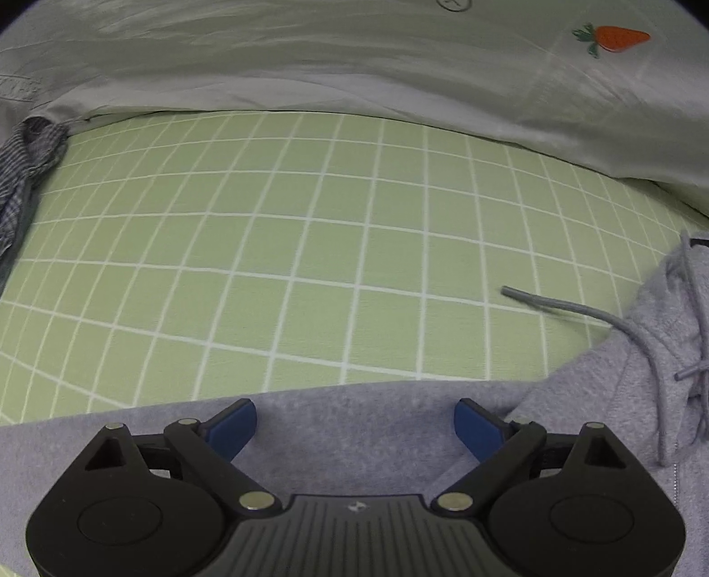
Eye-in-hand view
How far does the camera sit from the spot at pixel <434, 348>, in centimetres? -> I'd estimate 17.1 cm.
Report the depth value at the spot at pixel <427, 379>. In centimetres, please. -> 16.2 cm, roughly.
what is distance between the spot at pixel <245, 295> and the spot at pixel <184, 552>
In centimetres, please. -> The distance is about 15.7 cm.
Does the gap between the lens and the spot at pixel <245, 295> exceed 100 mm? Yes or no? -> yes
